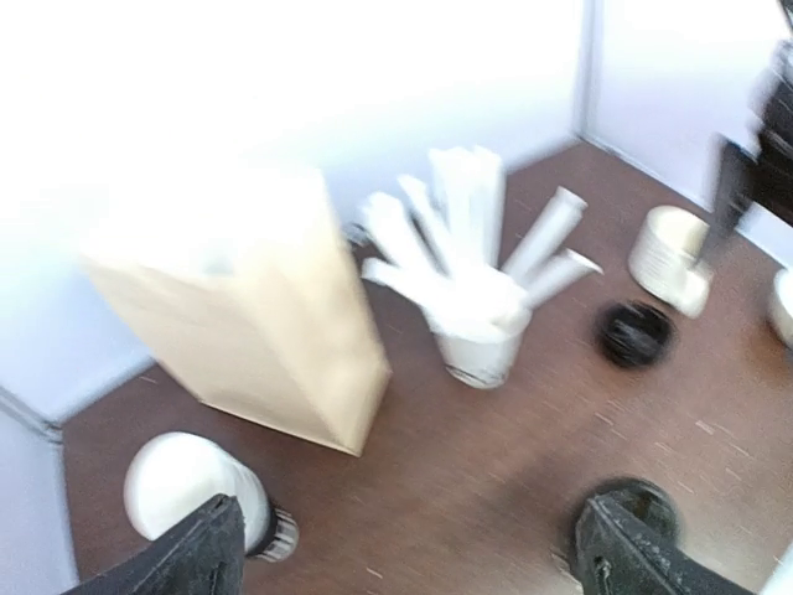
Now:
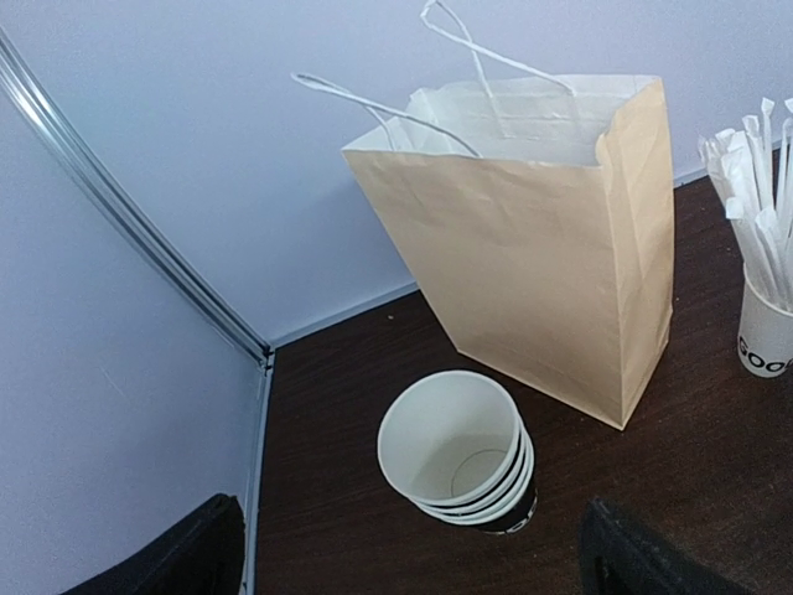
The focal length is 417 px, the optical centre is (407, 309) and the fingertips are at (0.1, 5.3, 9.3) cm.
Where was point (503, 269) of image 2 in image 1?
[208, 343]
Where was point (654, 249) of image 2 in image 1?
[336, 306]
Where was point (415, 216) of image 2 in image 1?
[132, 303]
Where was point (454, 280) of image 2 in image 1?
[179, 351]
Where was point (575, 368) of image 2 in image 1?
[295, 412]
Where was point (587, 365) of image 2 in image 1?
[300, 409]
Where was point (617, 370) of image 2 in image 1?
[318, 410]
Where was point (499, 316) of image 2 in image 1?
[223, 377]
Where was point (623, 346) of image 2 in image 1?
[317, 392]
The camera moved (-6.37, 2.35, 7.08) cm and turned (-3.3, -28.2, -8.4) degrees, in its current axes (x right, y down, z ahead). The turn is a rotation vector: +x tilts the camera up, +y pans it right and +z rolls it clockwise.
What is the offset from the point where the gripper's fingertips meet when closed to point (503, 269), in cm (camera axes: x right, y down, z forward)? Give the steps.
In image 1: (208, 343)
Lens distortion: too large to triangulate
Estimated depth ≈ 27.8 cm
Right of the camera = (x - centre x) × depth / focal length = (503 - 407) × 27.8 / 417 = 6.4 cm
Down from the camera = (y - centre y) × depth / focal length = (269 - 309) × 27.8 / 417 = -2.7 cm
From the fingertips = (right, down, depth) - fingertips = (6.4, -2.7, 27.8) - (0.1, 5.3, 9.3) = (6.3, -8.0, 18.5) cm
Between the fingers? no
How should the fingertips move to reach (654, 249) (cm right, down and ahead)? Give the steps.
In image 1: (336, 306)
Lens distortion: too large to triangulate
Estimated depth ≈ 25.7 cm
Right of the camera ≈ 17.4 cm
Down from the camera ≈ -4.2 cm
From the fingertips = (right, down, depth) - fingertips = (17.4, -4.2, 25.7) - (0.1, 5.3, 9.3) = (17.3, -9.5, 16.4) cm
Between the fingers? no
